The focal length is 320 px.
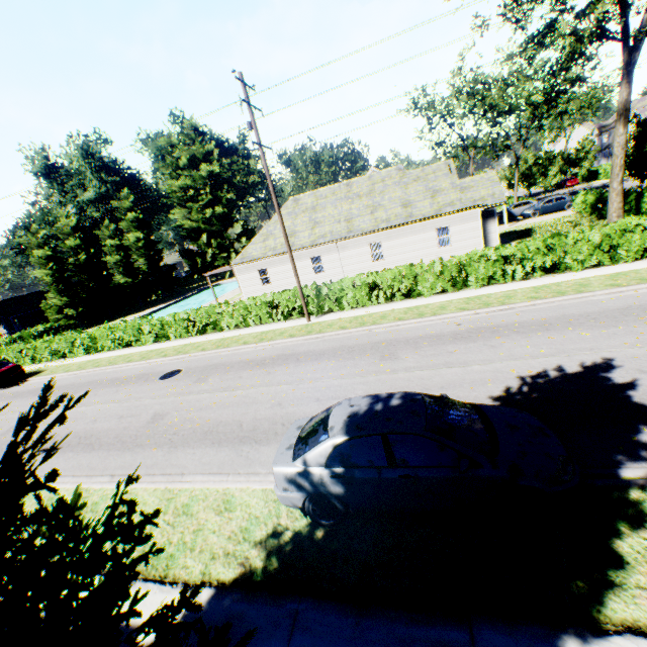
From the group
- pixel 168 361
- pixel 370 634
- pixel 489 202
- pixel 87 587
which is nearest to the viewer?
pixel 87 587

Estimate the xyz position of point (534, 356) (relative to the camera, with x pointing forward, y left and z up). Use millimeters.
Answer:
(9180, -5981, -932)

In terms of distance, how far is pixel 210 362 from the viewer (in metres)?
15.8

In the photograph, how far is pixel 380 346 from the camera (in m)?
12.5

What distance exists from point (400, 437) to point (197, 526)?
4.44 meters

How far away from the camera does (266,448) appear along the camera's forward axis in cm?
829

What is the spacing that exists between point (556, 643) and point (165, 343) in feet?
73.5

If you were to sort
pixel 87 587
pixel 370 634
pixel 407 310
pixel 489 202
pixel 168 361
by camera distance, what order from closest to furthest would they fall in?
pixel 87 587, pixel 370 634, pixel 407 310, pixel 168 361, pixel 489 202

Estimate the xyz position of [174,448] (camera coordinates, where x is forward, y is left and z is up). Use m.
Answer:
(9.37, 4.32, -3.62)

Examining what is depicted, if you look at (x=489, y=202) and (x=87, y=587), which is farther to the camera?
(x=489, y=202)

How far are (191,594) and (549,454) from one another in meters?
4.99

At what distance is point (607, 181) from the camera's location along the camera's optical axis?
49281 mm

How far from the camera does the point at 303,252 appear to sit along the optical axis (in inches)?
1063

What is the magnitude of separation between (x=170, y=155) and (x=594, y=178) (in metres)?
70.9

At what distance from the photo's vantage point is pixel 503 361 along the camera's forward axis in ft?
30.6

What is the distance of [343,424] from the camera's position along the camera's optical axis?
5621 millimetres

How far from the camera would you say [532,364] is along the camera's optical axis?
884 cm

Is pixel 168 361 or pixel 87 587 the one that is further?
pixel 168 361

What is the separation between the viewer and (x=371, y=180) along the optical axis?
91.6 feet

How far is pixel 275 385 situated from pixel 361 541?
6895 mm

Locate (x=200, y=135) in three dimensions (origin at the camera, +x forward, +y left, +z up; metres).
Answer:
(50.72, 19.26, 29.40)

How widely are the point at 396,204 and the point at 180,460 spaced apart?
76.0 feet

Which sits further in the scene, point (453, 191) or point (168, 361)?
point (453, 191)
